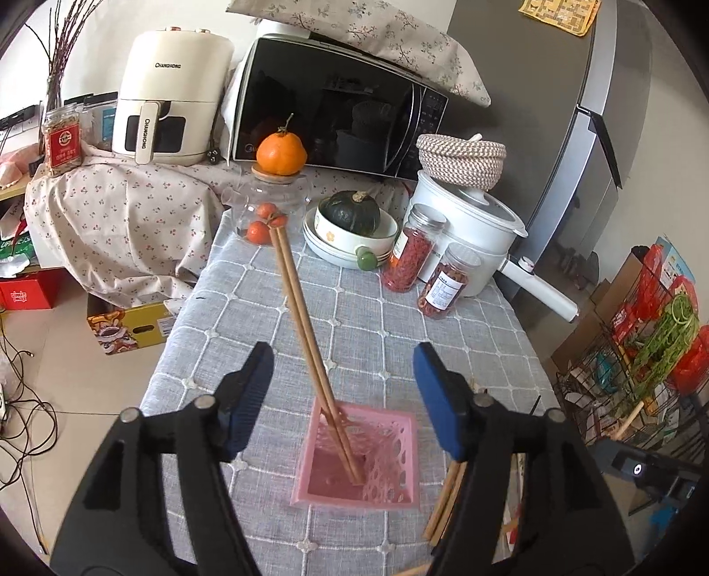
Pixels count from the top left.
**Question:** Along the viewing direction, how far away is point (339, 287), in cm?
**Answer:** ~43cm.

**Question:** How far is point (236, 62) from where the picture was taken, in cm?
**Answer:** ~41cm.

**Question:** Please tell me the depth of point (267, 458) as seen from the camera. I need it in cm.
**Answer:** ~20cm.

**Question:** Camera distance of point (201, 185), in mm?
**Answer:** ~446mm.

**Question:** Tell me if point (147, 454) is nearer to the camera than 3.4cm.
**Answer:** No.

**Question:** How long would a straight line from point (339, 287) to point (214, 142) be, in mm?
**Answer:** ~411mm.

